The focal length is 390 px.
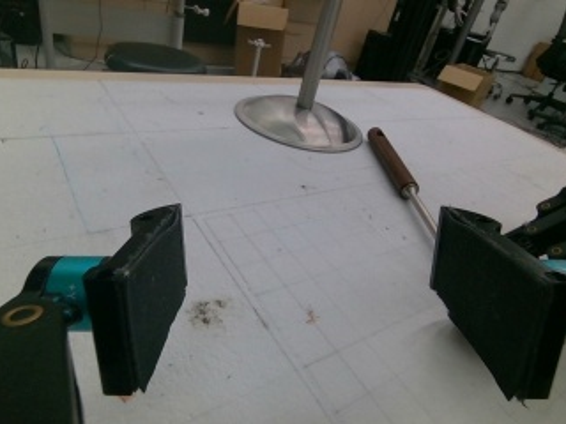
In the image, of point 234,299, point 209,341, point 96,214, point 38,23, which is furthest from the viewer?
point 38,23

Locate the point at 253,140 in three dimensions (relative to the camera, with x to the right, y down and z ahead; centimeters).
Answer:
(-2.9, -7.0, 37.8)

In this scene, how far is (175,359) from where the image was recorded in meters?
0.17

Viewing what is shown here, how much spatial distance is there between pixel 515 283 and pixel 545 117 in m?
3.92

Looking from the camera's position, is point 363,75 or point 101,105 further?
point 363,75

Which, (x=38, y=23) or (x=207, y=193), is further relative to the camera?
(x=38, y=23)

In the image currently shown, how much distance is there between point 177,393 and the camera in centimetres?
15.9

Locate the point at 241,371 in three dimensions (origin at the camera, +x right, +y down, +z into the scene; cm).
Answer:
(-1.9, 7.3, 17.3)

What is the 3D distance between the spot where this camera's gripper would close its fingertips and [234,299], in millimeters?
107

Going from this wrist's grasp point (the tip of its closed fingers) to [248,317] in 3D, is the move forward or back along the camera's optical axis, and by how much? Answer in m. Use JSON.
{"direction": "forward", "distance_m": 0.086}

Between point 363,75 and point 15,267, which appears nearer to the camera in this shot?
point 15,267

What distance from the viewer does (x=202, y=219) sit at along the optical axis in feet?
0.84

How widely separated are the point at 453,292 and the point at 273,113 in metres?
0.36

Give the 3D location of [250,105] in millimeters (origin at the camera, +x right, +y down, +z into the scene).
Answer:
(-38, -123, 439)

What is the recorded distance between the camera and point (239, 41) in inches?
86.04

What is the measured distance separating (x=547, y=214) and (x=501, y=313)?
0.22m

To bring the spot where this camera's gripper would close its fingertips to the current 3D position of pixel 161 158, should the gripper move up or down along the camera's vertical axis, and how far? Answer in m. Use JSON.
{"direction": "up", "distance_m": 0.052}

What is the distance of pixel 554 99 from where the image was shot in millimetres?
3336

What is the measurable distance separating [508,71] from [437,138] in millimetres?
4027

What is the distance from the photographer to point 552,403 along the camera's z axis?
0.20 meters

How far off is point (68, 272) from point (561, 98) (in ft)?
14.05

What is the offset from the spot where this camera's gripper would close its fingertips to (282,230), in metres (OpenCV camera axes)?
(-0.007, 0.005, 0.154)

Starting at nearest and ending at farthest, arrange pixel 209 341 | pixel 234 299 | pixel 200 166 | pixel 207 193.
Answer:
1. pixel 209 341
2. pixel 234 299
3. pixel 207 193
4. pixel 200 166

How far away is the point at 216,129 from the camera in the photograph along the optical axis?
0.38m

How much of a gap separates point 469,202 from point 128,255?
1.198ft

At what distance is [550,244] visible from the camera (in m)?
0.25

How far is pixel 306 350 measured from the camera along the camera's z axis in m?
0.19
